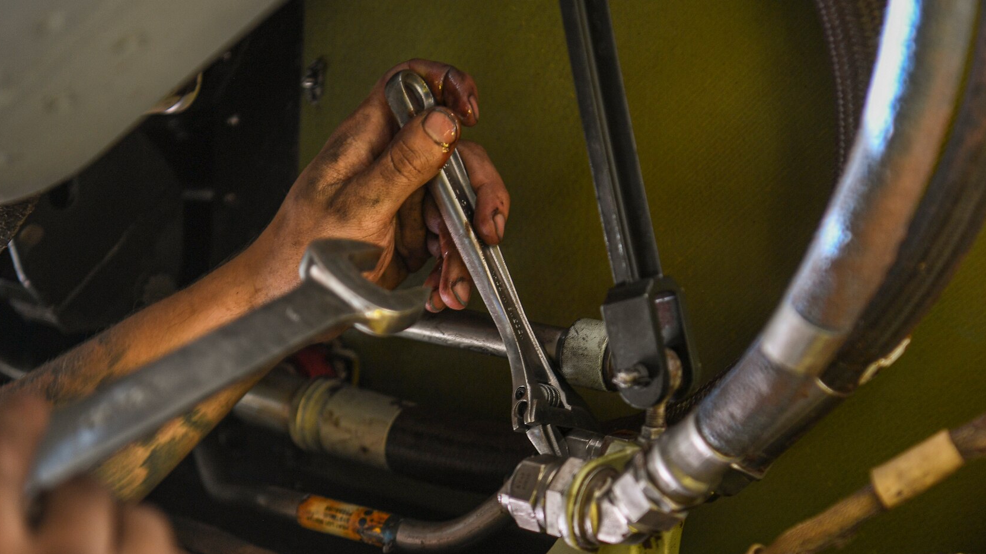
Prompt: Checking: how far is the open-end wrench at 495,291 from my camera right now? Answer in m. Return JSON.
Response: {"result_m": 0.601}

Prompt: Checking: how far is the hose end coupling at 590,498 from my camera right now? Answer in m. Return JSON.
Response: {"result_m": 0.495}

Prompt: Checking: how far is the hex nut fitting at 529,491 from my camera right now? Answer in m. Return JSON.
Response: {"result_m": 0.511}

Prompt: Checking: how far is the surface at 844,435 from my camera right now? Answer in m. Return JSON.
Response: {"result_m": 0.654}

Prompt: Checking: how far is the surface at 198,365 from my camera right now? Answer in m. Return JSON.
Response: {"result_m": 0.368}

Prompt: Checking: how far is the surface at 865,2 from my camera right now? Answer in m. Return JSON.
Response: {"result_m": 0.519}

